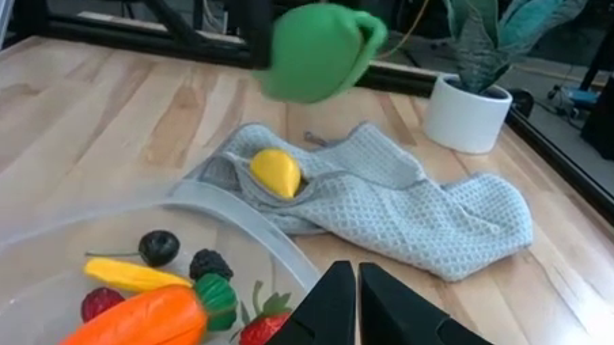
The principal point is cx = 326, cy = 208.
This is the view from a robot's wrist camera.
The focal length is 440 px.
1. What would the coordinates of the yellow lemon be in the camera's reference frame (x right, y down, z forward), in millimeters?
(-40, -28, 378)
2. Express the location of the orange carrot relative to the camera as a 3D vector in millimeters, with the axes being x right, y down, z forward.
(-76, 55, 194)
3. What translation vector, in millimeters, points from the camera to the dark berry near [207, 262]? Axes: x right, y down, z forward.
(-68, 34, 257)
